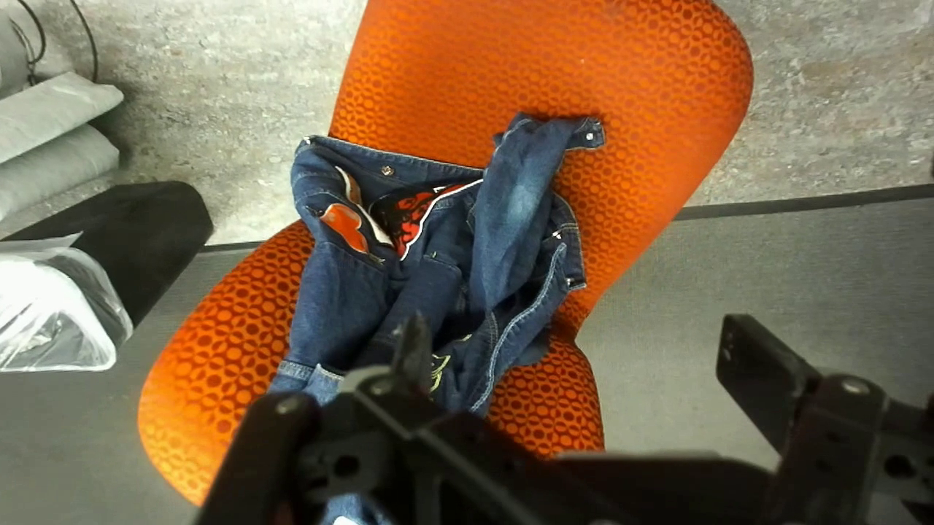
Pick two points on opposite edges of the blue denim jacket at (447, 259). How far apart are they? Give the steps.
Actual span: about 30.1 cm
Edge pixels: (315, 246), (584, 273)
Span in the image = sqrt((584 - 315)^2 + (273 - 246)^2) = 270 px
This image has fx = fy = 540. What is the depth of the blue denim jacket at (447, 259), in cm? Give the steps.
Distance from the camera = focal length * actual span / span in the image = 540 * 30.1 / 270 = 60.2 cm
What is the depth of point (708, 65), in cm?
64.7
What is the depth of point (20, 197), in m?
1.145
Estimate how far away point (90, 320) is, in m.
1.165
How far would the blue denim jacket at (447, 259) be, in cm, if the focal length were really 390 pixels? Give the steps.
Distance from the camera = focal length * actual span / span in the image = 390 * 30.1 / 270 = 43.5 cm
